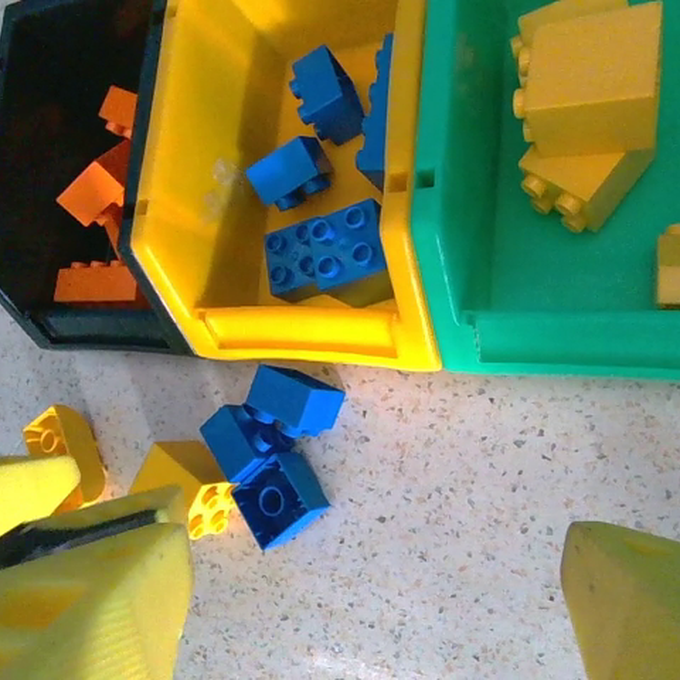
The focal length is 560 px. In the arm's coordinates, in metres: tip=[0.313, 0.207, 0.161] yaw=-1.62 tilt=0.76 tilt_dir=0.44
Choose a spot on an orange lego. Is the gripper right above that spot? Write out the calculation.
Orange lego: pixel (118, 109)
Where the gripper would land: (525, 493)
Gap right in the picture ≈ -0.204 m
Gap up in the picture ≈ 0.208 m
Picture right, in the arm's axes = (cos(yaw), sin(yaw)) = (cos(-1.62), sin(-1.62)) = (-0.049, -0.999)
Picture up, in the arm's axes = (-sin(yaw), cos(yaw)) = (0.999, -0.049)
Move = gap right × picture right + gap up × picture up = -0.204 × (-0.049, -0.999) + 0.208 × (0.999, -0.049) = (0.218, 0.194) m
Target = tip + move = (0.313, 0.207) + (0.218, 0.194) = (0.531, 0.401) m
Distance to move = √(0.218² + 0.194²) = 0.292 m
Lined up (within 0.02 m)? 0.292 ≥ 0.02, so no
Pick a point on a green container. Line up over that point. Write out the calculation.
Green container: pixel (530, 296)
Where the gripper would land: (525, 493)
Gap right in the picture ≈ 0.008 m
Gap up in the picture ≈ 0.080 m
Picture right, in the arm's axes = (cos(yaw), sin(yaw)) = (cos(-1.62), sin(-1.62)) = (-0.049, -0.999)
Picture up, in the arm's axes = (-sin(yaw), cos(yaw)) = (0.999, -0.049)
Move = gap right × picture right + gap up × picture up = 0.008 × (-0.049, -0.999) + 0.080 × (0.999, -0.049) = (0.080, -0.012) m
Target = tip + move = (0.313, 0.207) + (0.080, -0.012) = (0.393, 0.195) m
Distance to move = √(0.080² + (-0.012)²) = 0.081 m
Lined up to begin with (within 0.02 m)? 0.081 ≥ 0.02, so no
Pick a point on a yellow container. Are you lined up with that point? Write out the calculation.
Yellow container: pixel (225, 105)
Where the gripper would land: (525, 493)
Gap right in the picture ≈ -0.117 m
Gap up in the picture ≈ 0.177 m
Picture right, in the arm's axes = (cos(yaw), sin(yaw)) = (cos(-1.62), sin(-1.62)) = (-0.049, -0.999)
Picture up, in the arm's axes = (-sin(yaw), cos(yaw)) = (0.999, -0.049)
Move = gap right × picture right + gap up × picture up = -0.117 × (-0.049, -0.999) + 0.177 × (0.999, -0.049) = (0.183, 0.108) m
Target = tip + move = (0.313, 0.207) + (0.183, 0.108) = (0.496, 0.315) m
Distance to move = √(0.183² + 0.108²) = 0.212 m
Lined up (within 0.02 m)? 0.212 ≥ 0.02, so no
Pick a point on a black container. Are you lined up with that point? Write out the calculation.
Black container: pixel (64, 50)
Where the gripper would land: (525, 493)
Gap right in the picture ≈ -0.225 m
Gap up in the picture ≈ 0.239 m
Picture right, in the arm's axes = (cos(yaw), sin(yaw)) = (cos(-1.62), sin(-1.62)) = (-0.049, -0.999)
Picture up, in the arm's axes = (-sin(yaw), cos(yaw)) = (0.999, -0.049)
Move = gap right × picture right + gap up × picture up = -0.225 × (-0.049, -0.999) + 0.239 × (0.999, -0.049) = (0.250, 0.213) m
Target = tip + move = (0.313, 0.207) + (0.250, 0.213) = (0.563, 0.420) m
Distance to move = √(0.250² + 0.213²) = 0.328 m
Lined up (within 0.02 m)? 0.328 ≥ 0.02, so no
